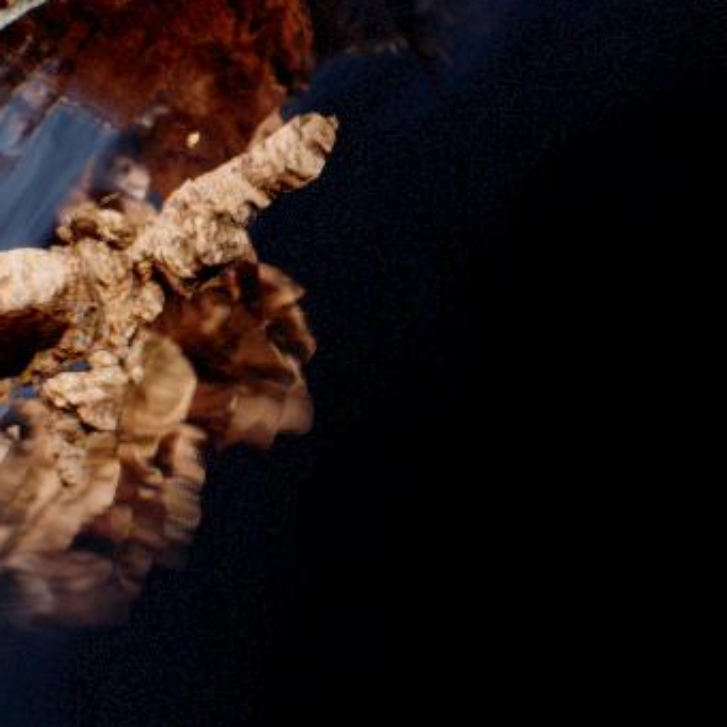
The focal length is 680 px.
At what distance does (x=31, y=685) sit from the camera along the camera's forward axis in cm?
1359

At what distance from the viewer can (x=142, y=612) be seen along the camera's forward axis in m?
12.5

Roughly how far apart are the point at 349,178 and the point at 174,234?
4.97m

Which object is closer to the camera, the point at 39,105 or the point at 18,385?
the point at 18,385

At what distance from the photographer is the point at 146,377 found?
15.8 metres

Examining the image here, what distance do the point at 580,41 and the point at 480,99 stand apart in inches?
85.5

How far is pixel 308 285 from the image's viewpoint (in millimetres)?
13545

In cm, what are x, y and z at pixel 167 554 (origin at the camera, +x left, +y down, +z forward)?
(318, 308, 1273)

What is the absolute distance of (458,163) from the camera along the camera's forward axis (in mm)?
12160

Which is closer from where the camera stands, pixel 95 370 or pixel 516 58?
pixel 516 58

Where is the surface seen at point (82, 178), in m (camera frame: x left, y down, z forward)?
(9.73, -6.69, 24.82)

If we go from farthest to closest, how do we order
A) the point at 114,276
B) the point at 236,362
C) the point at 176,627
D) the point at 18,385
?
the point at 18,385 → the point at 114,276 → the point at 236,362 → the point at 176,627

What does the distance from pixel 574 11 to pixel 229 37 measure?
47.3 feet

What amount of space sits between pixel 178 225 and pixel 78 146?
12913mm

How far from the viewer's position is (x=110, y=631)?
1283cm

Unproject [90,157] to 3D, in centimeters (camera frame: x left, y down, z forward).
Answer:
(971, -764, 2537)

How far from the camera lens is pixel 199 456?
43.9ft

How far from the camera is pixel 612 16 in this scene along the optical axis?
11160mm

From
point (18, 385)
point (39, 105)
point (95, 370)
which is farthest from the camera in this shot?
point (39, 105)

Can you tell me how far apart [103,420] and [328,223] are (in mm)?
6351

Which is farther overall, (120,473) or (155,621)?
(120,473)

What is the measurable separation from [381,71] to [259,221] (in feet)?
14.9

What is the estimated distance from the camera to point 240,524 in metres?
11.9
